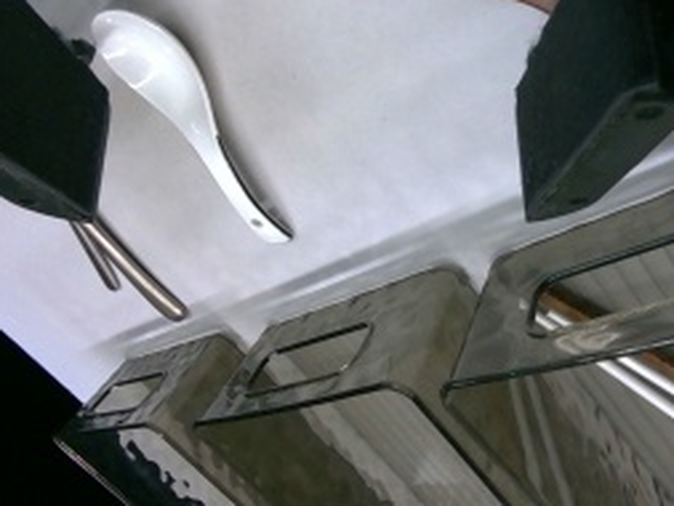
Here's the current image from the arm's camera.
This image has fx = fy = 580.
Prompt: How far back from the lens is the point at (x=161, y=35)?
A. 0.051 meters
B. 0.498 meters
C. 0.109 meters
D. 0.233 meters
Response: D.

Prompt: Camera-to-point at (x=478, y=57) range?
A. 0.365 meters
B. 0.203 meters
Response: B.

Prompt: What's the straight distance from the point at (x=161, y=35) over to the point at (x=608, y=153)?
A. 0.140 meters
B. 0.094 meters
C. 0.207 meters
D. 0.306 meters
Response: C.

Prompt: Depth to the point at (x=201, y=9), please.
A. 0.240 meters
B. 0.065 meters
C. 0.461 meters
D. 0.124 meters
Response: A.

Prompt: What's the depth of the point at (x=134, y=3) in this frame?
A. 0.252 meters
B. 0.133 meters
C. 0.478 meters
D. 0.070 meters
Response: A.

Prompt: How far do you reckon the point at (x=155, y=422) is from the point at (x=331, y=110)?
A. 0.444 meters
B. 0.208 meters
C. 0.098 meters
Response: B.

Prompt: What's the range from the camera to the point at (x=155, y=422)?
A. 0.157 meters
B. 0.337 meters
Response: B.

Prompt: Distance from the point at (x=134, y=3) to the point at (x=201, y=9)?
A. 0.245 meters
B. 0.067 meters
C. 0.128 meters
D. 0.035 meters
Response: D.

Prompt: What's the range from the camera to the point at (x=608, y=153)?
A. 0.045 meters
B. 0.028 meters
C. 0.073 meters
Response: C.

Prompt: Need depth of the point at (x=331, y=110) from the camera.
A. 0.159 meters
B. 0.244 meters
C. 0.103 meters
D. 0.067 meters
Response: B.

